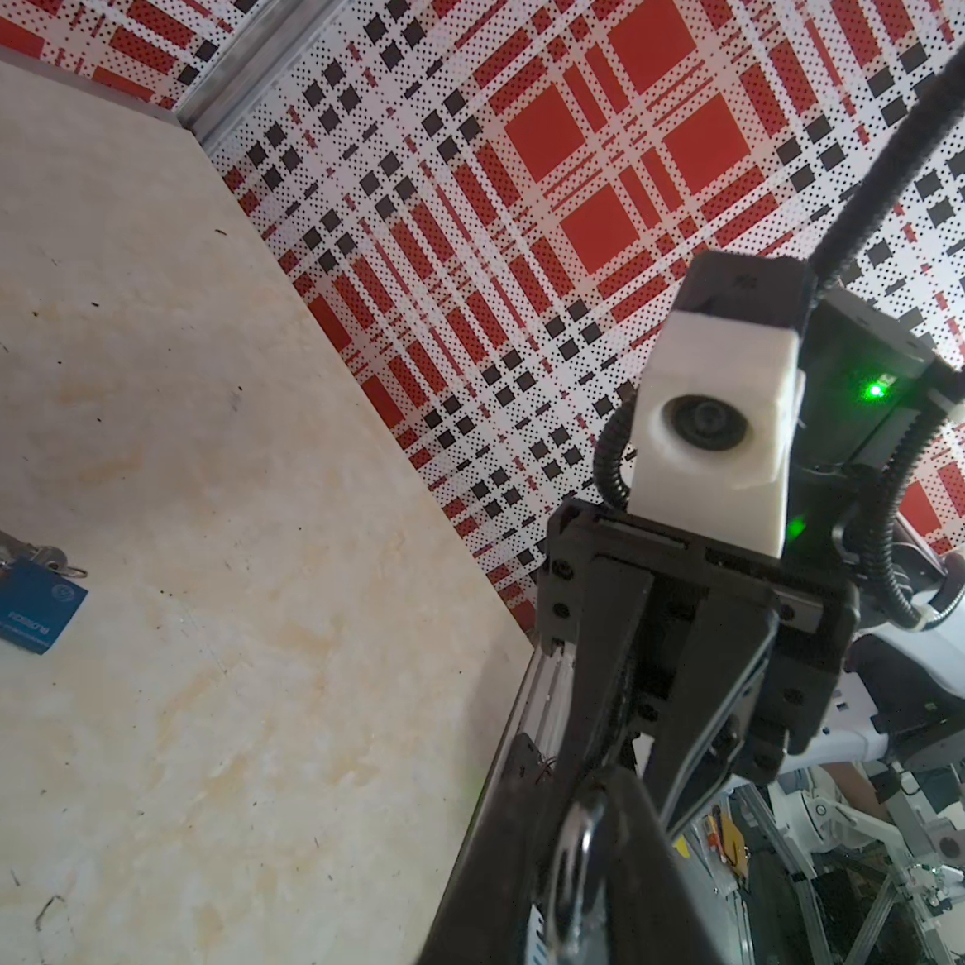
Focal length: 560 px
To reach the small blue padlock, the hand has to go left.
